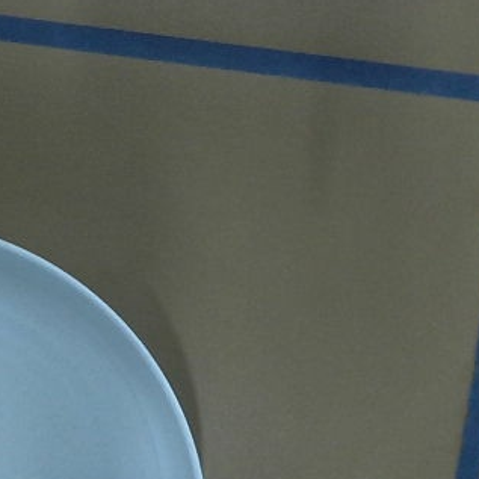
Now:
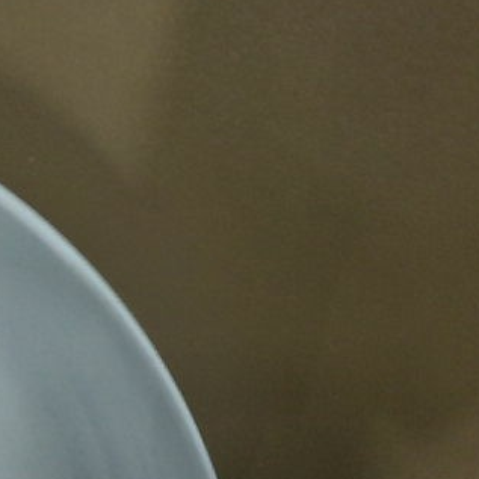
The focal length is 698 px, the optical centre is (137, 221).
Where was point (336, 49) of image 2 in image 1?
[206, 184]
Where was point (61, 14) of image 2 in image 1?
[55, 170]
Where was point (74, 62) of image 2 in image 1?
[64, 196]
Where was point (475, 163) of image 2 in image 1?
[283, 241]
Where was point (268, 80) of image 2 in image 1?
[172, 202]
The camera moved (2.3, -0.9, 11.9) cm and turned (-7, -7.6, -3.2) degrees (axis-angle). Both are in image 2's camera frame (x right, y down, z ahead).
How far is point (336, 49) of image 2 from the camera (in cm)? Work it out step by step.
Match in image 1: (206, 184)
Lens distortion: small
Without the rotation = (206, 184) rotated by (7, 7.6, 3.2) degrees = (308, 102)
Disparity in y = 102 - 49 = 53 px
Pixels from centre = 102 - 221 = -119 px
Depth = (focal length × move down - pixels from centre × move ahead) / disparity = (698 × (-0.9) - (-119) × 11.9) / 53 = (-628.2 - (-1416.1)) / 53 = 787.9 / 53 = 14.9 cm
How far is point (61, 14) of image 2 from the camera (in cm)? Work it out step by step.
Match in image 1: (55, 170)
Lens distortion: small
Without the rotation = (55, 170) rotated by (7, 7.6, 3.2) degrees = (153, 82)
Disparity in x = 153 - 61 = 92 px
Pixels from centre = 153 - 137 = 16 px
Depth = (focal length × move right - pixels from centre × move ahead) / disparity = (698 × 2.3 - 16 × 11.9) / 92 = (1605.4 - 190.4) / 92 = 1415 / 92 = 15.4 cm
